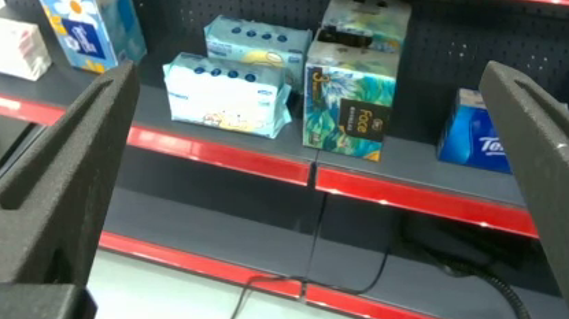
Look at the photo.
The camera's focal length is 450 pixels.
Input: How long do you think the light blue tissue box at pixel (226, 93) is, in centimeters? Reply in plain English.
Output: In real life, the light blue tissue box at pixel (226, 93) is about 19.6 cm long.
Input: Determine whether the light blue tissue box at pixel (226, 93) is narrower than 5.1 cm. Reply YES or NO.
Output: NO
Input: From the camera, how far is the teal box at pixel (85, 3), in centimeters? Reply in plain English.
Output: From the viewpoint of this photo, the teal box at pixel (85, 3) is 76.4 cm away.
